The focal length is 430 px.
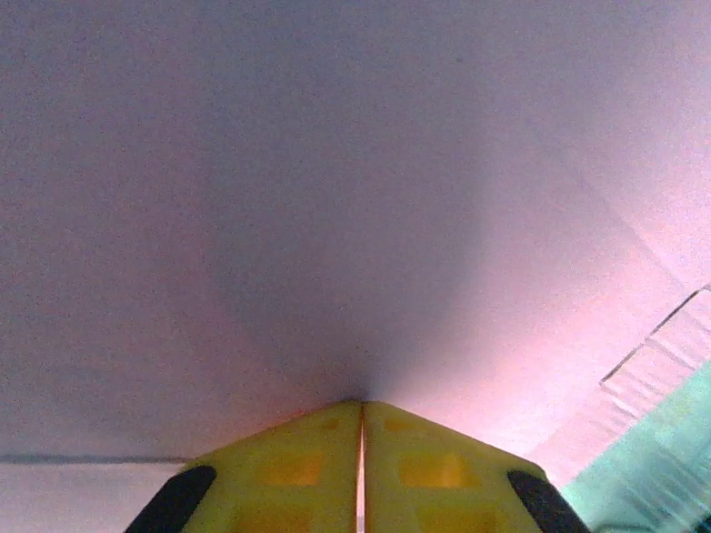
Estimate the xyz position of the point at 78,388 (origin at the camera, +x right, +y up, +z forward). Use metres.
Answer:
(-0.041, -0.018, 0.064)

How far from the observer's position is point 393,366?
3.70 inches

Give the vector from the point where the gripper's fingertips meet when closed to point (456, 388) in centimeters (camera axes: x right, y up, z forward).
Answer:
(2.4, 0.3, 1.6)

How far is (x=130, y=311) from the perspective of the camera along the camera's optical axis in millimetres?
62

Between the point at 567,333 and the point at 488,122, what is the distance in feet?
0.24

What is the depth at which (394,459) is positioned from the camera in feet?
0.22

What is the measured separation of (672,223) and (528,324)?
0.05 metres

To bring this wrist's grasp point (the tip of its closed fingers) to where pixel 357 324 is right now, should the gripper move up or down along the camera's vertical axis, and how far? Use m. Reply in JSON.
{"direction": "up", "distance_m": 0.023}

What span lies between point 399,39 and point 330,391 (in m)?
0.07

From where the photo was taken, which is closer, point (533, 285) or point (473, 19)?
point (473, 19)

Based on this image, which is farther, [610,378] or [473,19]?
[610,378]

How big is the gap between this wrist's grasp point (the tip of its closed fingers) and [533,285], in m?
0.05

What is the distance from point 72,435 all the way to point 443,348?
7.2cm

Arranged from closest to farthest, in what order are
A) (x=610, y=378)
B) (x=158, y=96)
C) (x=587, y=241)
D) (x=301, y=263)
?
(x=158, y=96), (x=301, y=263), (x=587, y=241), (x=610, y=378)

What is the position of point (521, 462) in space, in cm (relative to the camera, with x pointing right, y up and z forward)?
(2.5, -3.0, 6.5)

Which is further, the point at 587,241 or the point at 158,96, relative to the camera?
the point at 587,241

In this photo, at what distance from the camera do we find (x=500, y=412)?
125 mm

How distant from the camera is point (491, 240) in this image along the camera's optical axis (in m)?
0.09

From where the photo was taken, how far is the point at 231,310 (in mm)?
69

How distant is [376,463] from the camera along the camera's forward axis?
6.5 cm

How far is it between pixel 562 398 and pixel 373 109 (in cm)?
11.7

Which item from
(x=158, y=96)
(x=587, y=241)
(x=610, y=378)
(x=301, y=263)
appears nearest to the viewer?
(x=158, y=96)

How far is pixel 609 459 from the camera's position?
0.22 m

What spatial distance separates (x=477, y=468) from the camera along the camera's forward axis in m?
0.06

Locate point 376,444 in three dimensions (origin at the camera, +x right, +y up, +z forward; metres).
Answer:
(0.003, -0.029, 0.070)

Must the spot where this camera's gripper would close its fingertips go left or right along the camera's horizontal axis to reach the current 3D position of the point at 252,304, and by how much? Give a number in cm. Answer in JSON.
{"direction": "left", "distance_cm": 1.8}
